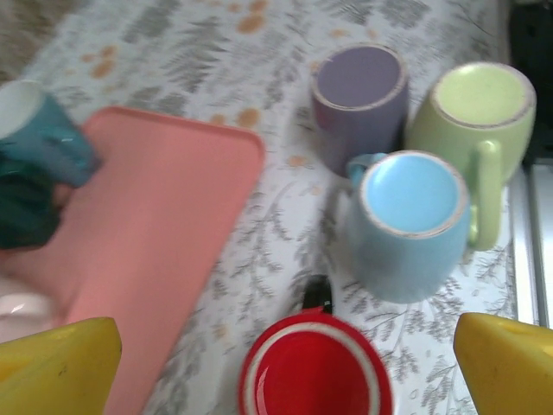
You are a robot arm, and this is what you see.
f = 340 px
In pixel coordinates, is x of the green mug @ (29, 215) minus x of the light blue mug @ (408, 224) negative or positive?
Negative

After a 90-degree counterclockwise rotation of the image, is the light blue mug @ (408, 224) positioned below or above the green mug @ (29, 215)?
Above

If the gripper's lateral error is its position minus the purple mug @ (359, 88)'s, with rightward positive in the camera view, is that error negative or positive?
Negative

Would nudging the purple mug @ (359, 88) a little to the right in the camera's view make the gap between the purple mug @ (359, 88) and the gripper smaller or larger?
Larger

